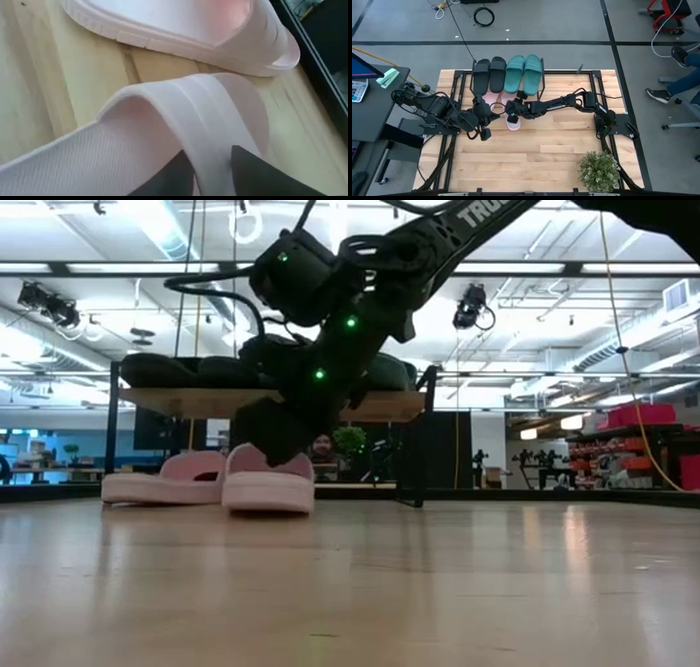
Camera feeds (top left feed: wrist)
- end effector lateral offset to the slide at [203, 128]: Left by 6 millimetres.
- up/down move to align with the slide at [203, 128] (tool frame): Up by 15 millimetres.
